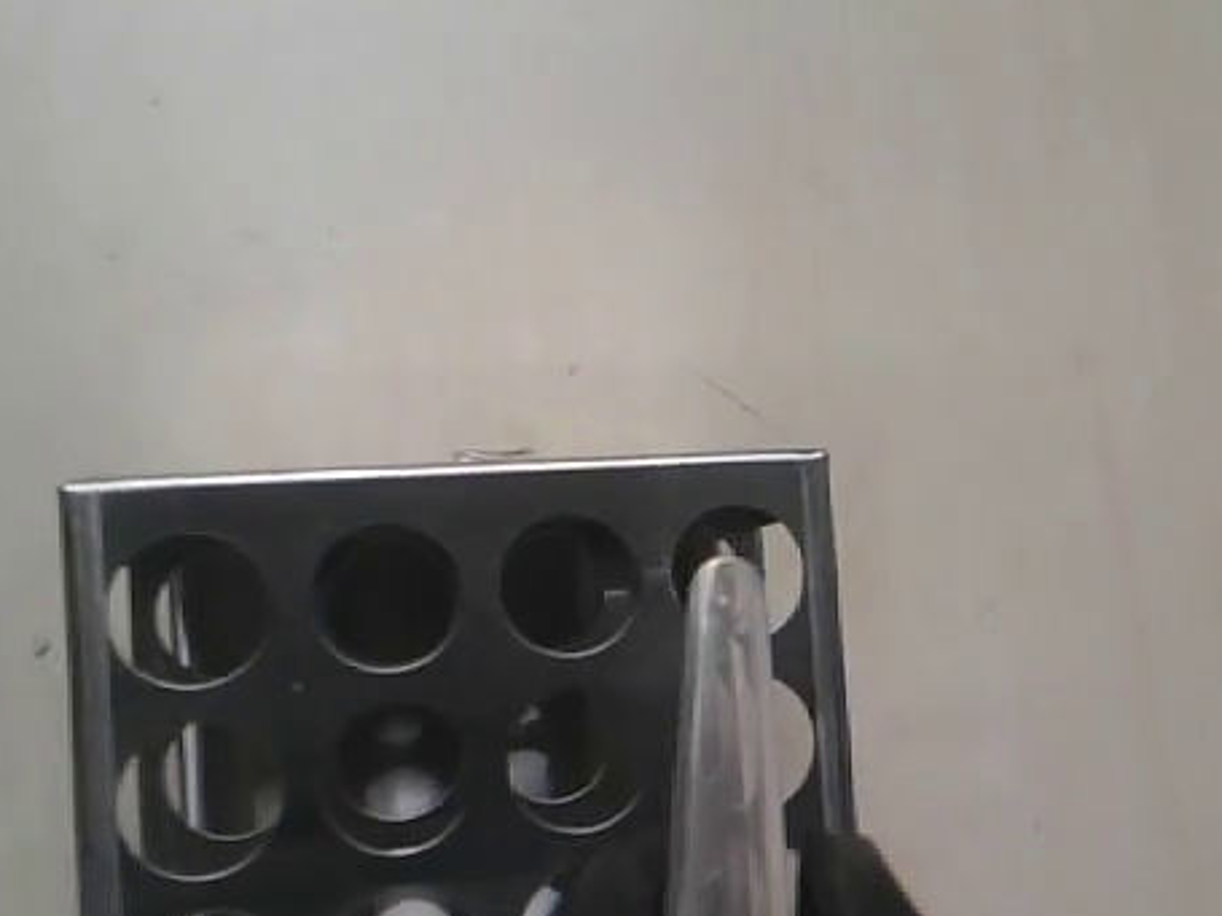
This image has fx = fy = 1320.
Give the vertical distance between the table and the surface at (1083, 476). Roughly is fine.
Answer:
0.00 metres
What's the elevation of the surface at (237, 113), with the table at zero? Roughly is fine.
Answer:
0.00 metres
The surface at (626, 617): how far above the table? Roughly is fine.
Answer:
0.08 metres
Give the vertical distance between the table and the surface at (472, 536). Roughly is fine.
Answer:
0.09 metres
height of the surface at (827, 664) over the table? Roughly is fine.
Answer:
0.08 metres
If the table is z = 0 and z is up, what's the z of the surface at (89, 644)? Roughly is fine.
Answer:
0.09 metres
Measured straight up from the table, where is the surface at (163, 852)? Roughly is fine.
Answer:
0.08 metres
